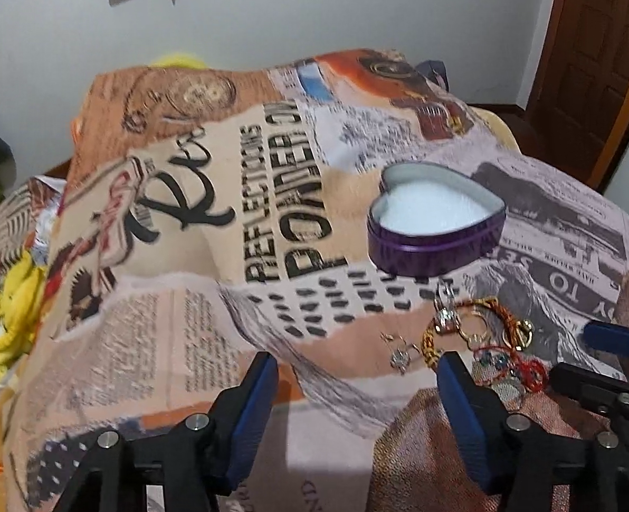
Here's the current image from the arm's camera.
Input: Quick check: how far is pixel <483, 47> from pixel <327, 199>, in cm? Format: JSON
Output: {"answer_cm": 186.9}
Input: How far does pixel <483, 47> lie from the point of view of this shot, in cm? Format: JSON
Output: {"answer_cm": 139.9}
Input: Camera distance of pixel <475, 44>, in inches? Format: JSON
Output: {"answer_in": 54.4}
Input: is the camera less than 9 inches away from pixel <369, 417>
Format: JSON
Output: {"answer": true}
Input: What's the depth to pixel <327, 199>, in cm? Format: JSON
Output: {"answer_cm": 26.9}
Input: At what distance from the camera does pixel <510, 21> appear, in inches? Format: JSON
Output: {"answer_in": 50.3}
